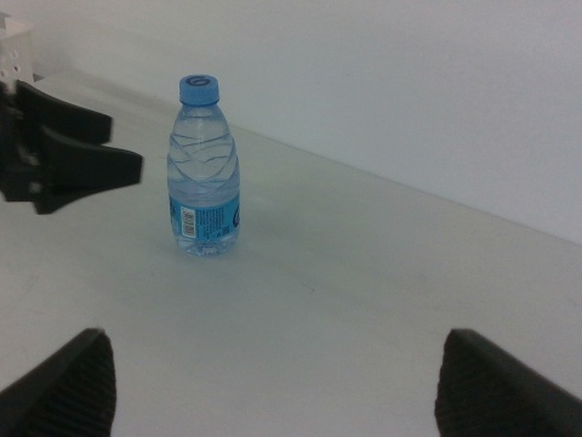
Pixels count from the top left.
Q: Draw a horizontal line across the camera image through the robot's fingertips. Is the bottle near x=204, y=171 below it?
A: No
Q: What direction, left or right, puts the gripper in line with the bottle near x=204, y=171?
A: Left
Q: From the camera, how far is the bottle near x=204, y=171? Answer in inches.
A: About 18.1 inches
